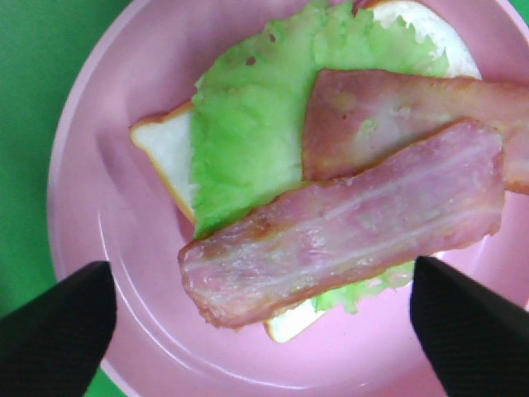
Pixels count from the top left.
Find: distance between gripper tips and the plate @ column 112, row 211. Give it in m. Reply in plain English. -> The Euclidean distance from the gripper fingertips to the plate @ column 112, row 211 is 0.075 m.
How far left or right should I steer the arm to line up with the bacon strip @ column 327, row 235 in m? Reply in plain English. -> Lining my fingers up with the bacon strip @ column 327, row 235 takes a sideways move of 0.026 m right.
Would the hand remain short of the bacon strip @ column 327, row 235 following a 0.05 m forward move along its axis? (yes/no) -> No.
